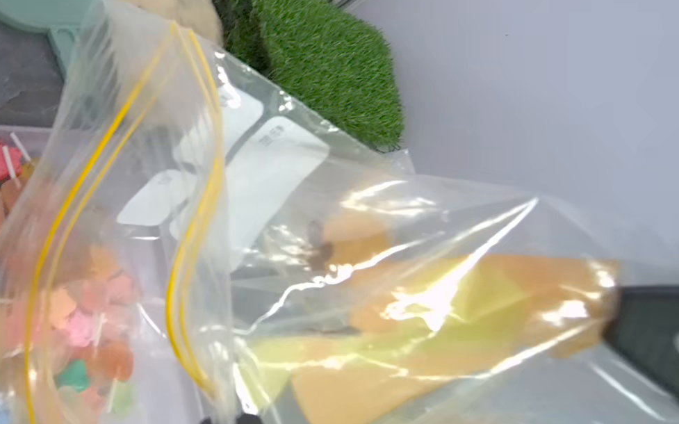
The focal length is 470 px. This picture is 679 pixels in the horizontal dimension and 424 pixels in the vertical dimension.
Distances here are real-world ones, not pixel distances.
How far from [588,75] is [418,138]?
0.668 ft

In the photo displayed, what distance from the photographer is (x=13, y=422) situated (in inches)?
8.37

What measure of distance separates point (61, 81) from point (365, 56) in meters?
0.437

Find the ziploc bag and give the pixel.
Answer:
(412,217)

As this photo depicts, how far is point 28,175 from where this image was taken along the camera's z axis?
0.252m

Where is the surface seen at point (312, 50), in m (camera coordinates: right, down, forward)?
(-0.033, -0.173, 0.535)

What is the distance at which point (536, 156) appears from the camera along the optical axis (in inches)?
26.14

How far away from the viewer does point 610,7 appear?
0.622 meters

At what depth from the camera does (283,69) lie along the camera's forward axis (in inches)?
18.10

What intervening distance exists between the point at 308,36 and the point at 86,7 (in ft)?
0.861

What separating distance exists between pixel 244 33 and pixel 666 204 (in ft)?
1.588

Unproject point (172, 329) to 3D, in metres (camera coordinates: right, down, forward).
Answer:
(-0.037, 0.025, 0.100)

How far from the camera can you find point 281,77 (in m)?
0.452

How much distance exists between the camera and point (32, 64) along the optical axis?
0.291 m

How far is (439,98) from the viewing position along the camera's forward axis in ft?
2.341
